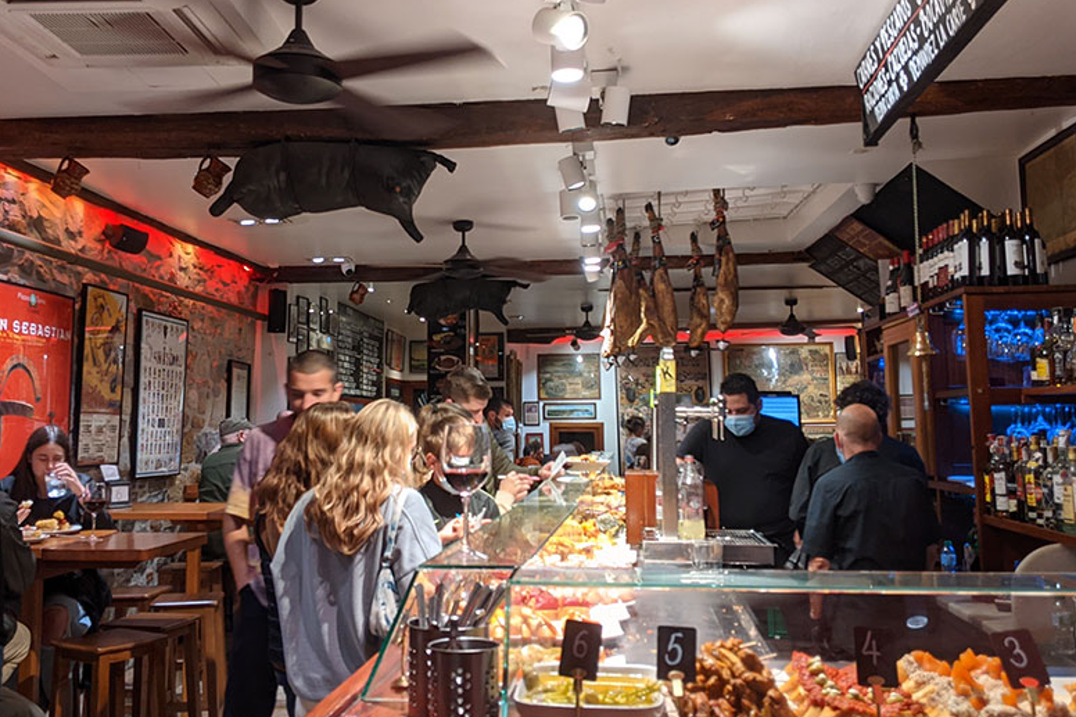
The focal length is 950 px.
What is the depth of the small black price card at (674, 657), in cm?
186.6
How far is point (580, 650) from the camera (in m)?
1.82
